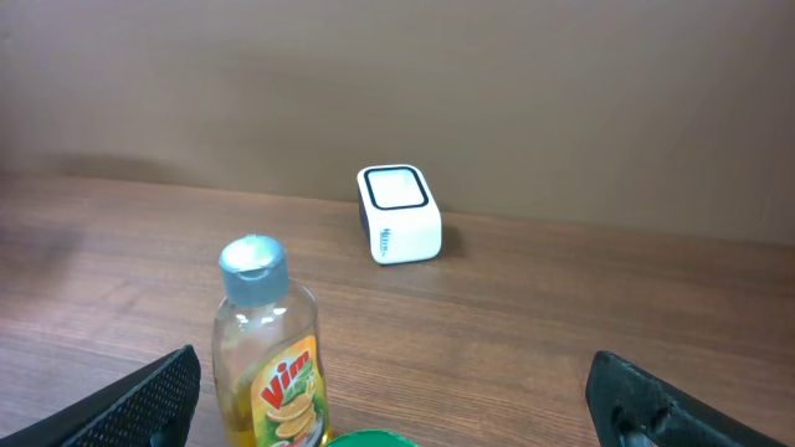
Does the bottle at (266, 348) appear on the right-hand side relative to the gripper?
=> no
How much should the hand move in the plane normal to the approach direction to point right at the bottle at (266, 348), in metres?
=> 0.064 to the left, 0.069 down
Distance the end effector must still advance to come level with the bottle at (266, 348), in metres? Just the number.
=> 0.084
